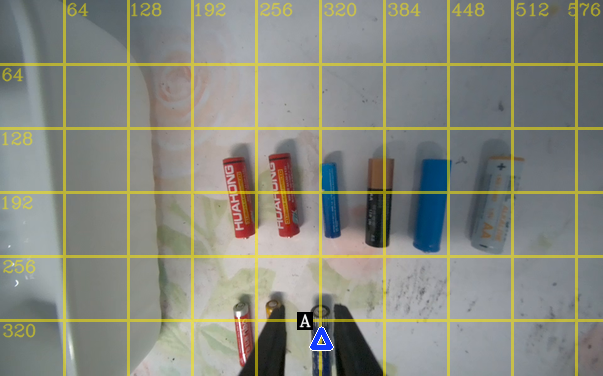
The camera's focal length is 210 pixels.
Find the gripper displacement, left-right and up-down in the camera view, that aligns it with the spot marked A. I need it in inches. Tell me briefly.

Just 0.5 inches right and 2.1 inches down.

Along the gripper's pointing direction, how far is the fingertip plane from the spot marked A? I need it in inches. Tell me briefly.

Estimated 0.9 inches.

